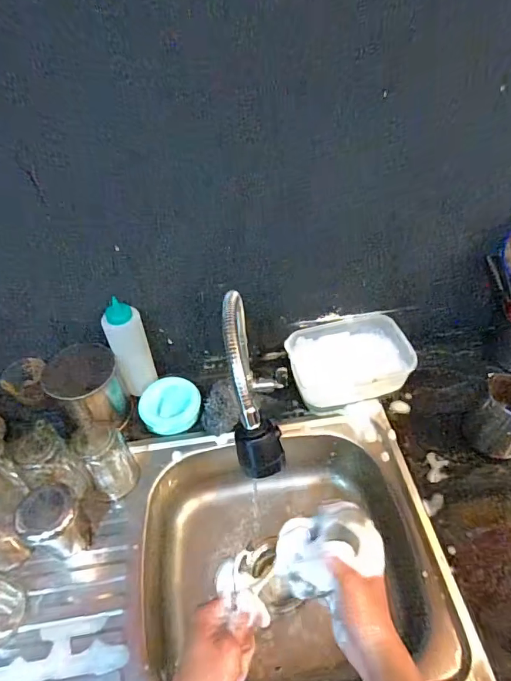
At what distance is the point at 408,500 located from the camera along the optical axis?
0.646 m

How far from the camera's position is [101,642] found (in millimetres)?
547

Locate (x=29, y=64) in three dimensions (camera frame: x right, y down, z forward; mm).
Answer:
(-328, -401, 647)

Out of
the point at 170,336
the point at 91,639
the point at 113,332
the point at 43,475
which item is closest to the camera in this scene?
the point at 91,639

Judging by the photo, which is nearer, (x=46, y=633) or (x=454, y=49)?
(x=46, y=633)

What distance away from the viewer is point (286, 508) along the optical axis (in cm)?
77.9

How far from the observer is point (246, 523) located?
2.491 feet

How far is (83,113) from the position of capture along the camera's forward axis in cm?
68.9

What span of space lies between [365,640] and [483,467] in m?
0.384

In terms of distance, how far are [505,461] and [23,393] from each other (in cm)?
79.9

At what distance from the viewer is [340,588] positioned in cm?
42.6

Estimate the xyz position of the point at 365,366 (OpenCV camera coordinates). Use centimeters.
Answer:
(19.0, 4.5, 77.2)

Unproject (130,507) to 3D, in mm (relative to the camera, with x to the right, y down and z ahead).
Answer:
(-190, 254, 675)

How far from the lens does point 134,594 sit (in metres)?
0.584

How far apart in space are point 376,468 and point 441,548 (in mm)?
136

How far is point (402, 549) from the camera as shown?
2.106 ft

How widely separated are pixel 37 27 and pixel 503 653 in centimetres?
101.1

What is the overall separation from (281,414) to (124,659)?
39.9 cm

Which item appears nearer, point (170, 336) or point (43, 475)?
point (43, 475)

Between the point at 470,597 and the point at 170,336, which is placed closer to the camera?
the point at 470,597

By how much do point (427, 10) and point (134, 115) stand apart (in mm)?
449

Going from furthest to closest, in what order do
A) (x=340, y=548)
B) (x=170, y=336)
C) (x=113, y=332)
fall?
(x=170, y=336)
(x=113, y=332)
(x=340, y=548)

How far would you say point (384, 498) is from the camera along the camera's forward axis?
68.1 centimetres
